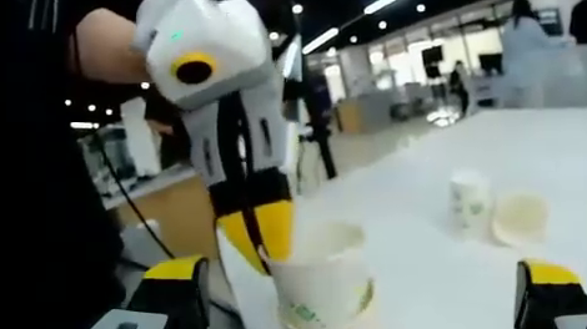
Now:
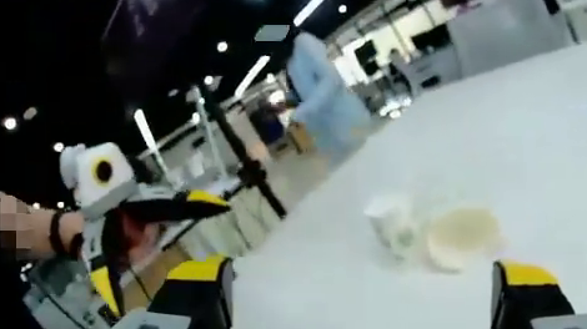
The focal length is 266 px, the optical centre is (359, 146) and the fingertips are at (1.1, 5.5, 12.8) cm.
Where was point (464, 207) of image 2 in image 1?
[529, 195]
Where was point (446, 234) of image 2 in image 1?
[508, 215]
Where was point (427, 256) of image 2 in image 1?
[490, 228]
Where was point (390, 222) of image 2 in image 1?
[468, 192]
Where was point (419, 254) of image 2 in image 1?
[483, 225]
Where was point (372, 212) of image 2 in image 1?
[456, 180]
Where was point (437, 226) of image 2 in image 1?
[503, 206]
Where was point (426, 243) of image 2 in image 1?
[491, 218]
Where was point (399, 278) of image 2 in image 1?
[460, 241]
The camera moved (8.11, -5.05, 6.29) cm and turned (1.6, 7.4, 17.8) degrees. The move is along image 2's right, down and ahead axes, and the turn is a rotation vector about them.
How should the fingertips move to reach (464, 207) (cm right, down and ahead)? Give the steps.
In image 1: (529, 195)
Lens distortion: too large to triangulate
Estimated depth ≈ 22.8 cm
Right of the camera ≈ 9.7 cm
Down from the camera ≈ 5.7 cm
From the fingertips = (right, down, depth) - fingertips = (9.7, 5.7, 22.8) - (1.1, 5.5, 12.8) = (8.6, 0.2, 10.0) cm
Between the fingers? no
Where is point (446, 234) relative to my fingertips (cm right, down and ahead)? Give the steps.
In image 1: (508, 215)
Lens distortion: too large to triangulate
Estimated depth ≈ 23.4 cm
Right of the camera ≈ 8.3 cm
Down from the camera ≈ 8.5 cm
From the fingertips = (right, down, depth) - fingertips = (8.3, 8.5, 23.4) - (1.1, 5.5, 12.8) = (7.2, 3.0, 10.6) cm
Between the fingers? no
